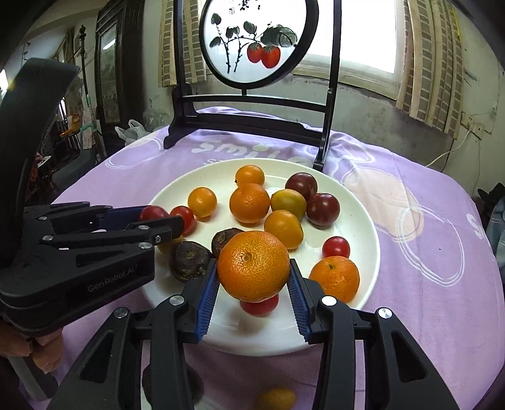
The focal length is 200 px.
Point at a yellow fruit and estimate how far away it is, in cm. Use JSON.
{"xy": [283, 224], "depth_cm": 18.0}
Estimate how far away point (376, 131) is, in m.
0.75
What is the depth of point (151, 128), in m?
1.20
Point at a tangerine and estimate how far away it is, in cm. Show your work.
Pixel: (249, 201)
Endpoints: (235, 218), (264, 189)
Span in pixels = √((264 − 235)² + (218 − 189)²) = 41 px
Actual span ≈ 4.4 cm
Distance from the camera = focal length × actual span ÷ span in pixels = 200 × 4.4 ÷ 41 = 21.5 cm
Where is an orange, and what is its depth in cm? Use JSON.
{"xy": [253, 262], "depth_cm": 10.0}
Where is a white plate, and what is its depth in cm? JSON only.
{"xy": [235, 332], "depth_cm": 12.9}
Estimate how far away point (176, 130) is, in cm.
41.9
